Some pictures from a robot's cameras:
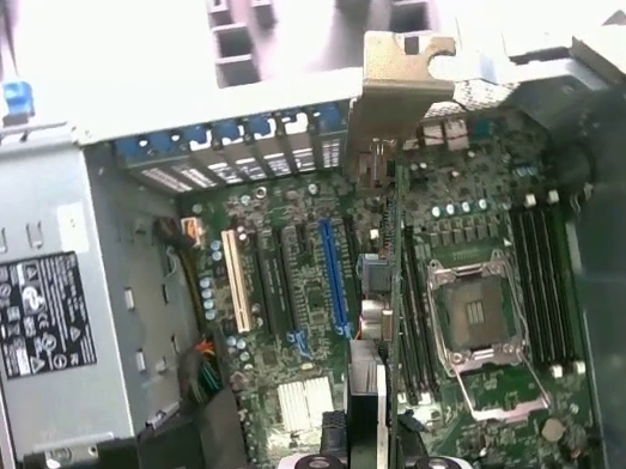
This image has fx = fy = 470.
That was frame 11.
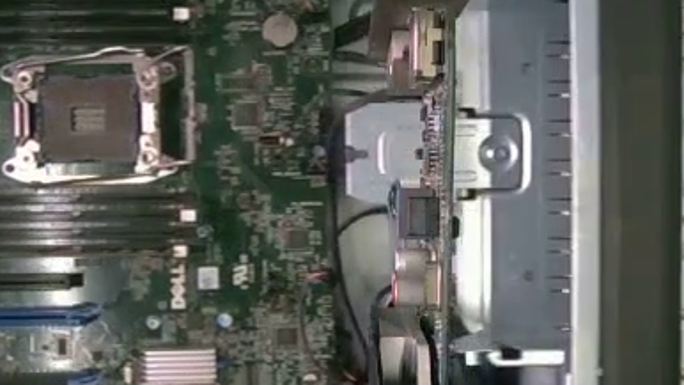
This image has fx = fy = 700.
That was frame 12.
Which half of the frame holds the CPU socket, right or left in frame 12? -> left
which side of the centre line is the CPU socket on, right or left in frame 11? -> right
